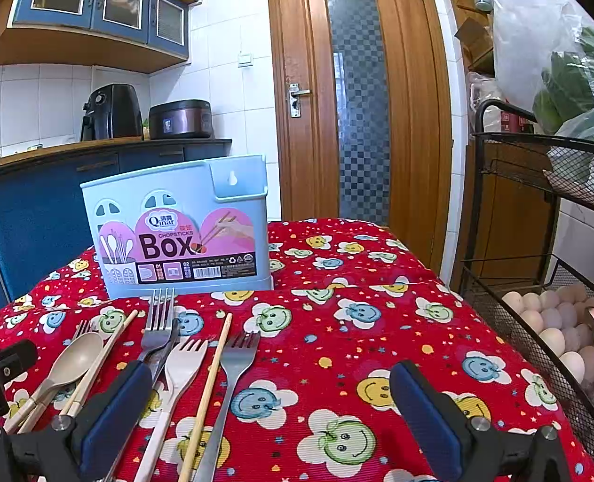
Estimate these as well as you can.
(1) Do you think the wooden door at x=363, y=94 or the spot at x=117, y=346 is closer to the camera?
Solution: The spot at x=117, y=346
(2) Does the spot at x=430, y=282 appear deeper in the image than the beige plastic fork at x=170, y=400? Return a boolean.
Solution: True
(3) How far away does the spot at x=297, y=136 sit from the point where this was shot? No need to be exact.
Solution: 137 centimetres
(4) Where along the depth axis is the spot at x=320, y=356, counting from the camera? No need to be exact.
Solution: 18 centimetres
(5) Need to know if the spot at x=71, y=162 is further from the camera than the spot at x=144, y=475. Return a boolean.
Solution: True
